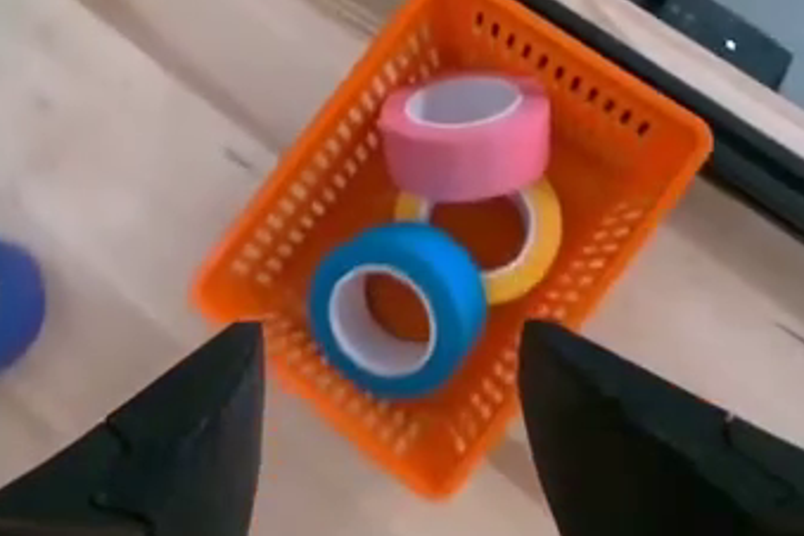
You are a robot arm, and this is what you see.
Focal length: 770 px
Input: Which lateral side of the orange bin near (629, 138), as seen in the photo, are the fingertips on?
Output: left
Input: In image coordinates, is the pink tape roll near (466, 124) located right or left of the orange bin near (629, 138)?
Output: left
